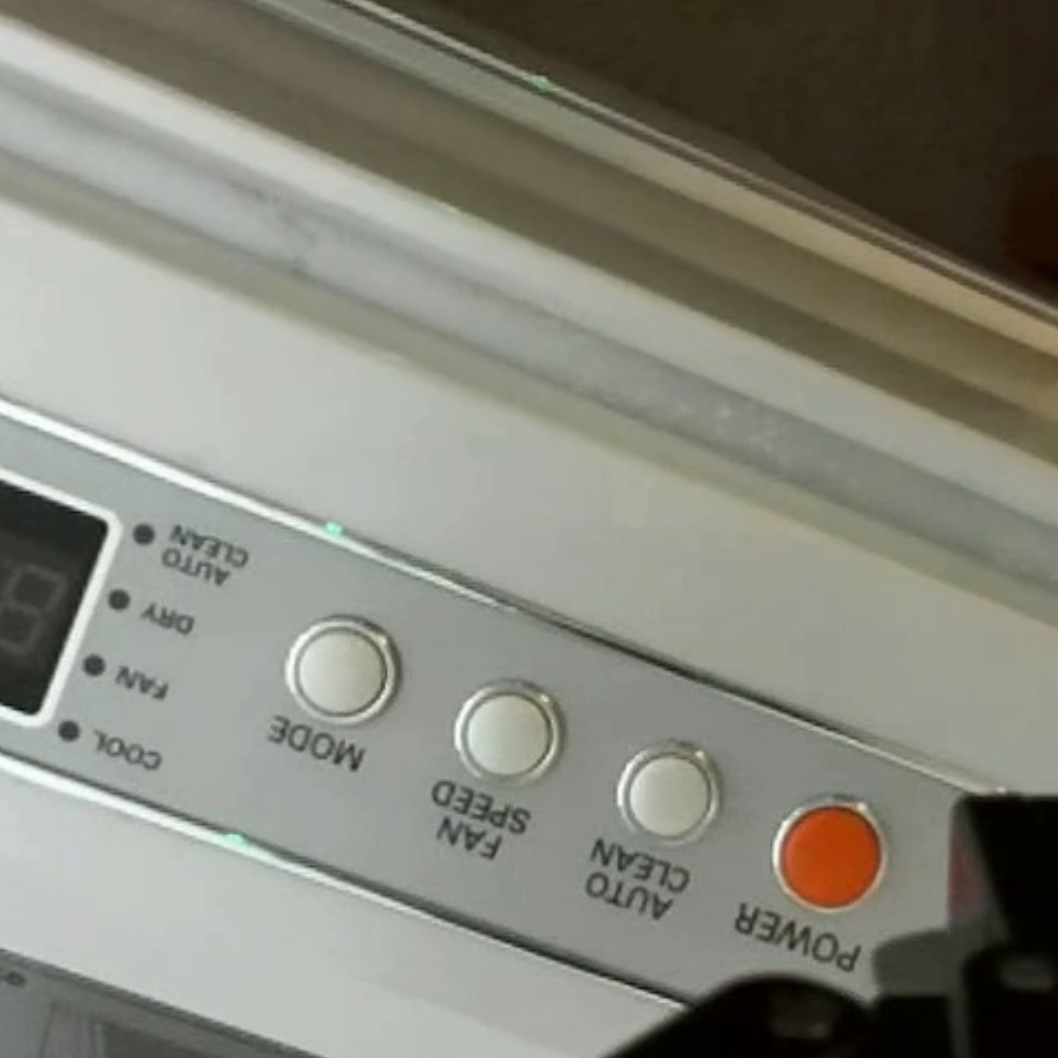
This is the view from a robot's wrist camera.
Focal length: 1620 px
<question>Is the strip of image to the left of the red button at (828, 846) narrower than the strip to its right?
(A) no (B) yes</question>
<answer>(A) no</answer>
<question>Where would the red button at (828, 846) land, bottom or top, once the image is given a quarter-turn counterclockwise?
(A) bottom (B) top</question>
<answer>(B) top</answer>
